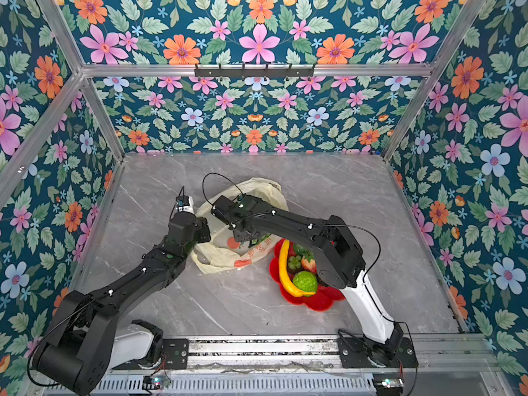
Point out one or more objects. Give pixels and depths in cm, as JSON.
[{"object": "cream plastic fruit-print bag", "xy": [224, 252], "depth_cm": 87.7}, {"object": "red flower-shaped plastic bowl", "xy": [325, 297], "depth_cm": 82.7}, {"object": "yellow fake banana", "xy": [289, 284], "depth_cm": 81.8}, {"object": "aluminium base rail", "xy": [285, 351], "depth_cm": 76.8}, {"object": "black hook rail", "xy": [200, 73], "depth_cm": 94.4}]
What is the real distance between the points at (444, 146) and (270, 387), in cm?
91.0
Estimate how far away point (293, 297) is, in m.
0.811
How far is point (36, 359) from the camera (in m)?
0.425
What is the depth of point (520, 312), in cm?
68.8
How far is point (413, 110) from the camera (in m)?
1.066
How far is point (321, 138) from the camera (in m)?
1.217
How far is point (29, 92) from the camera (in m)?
0.753
